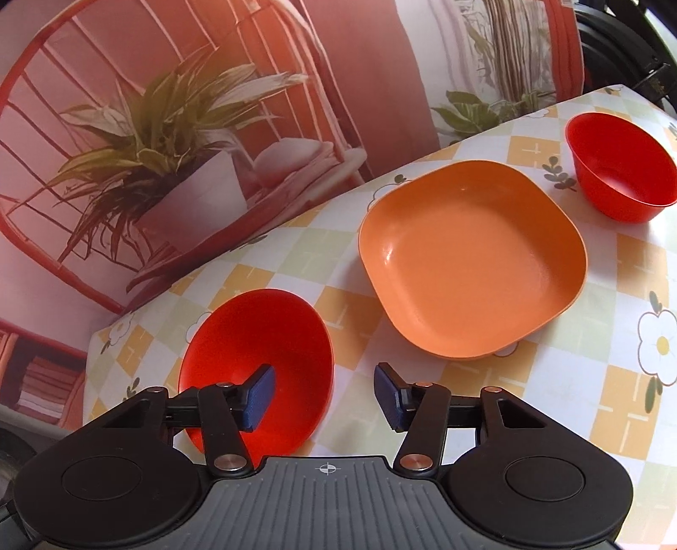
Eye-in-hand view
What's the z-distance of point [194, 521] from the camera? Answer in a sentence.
It's about 3.9 cm away.
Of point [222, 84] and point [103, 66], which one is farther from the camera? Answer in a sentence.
Point [222, 84] is the farther one.
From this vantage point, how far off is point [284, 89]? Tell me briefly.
Maybe 28.5 cm.
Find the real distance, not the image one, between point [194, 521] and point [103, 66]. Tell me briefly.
approx 32.9 cm
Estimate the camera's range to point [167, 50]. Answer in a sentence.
It's 19.8 cm away.
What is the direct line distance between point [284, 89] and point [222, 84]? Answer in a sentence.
I get 6.8 cm.
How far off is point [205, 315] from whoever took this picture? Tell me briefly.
29.7 cm from the camera.
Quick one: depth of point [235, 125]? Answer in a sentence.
The camera is 29.9 cm from point [235, 125].
